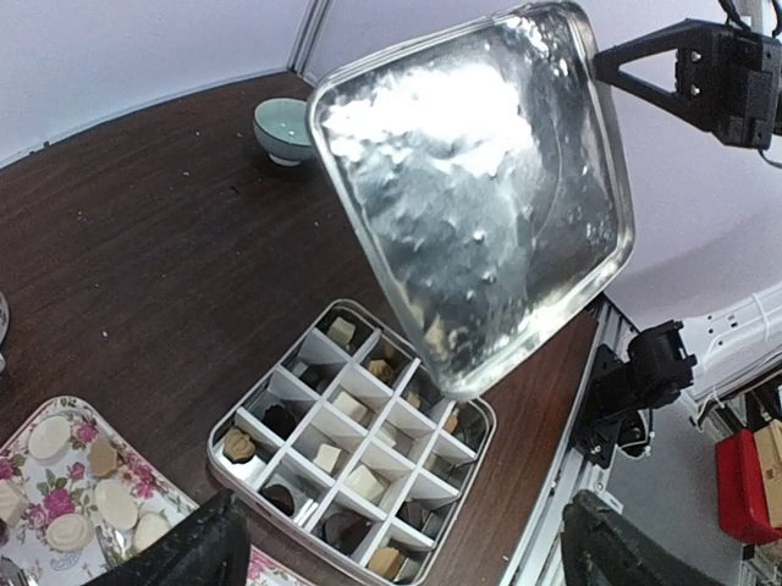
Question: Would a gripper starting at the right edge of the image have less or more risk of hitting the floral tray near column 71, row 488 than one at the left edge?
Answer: Less.

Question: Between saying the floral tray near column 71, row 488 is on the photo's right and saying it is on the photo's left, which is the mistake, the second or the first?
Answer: The first.

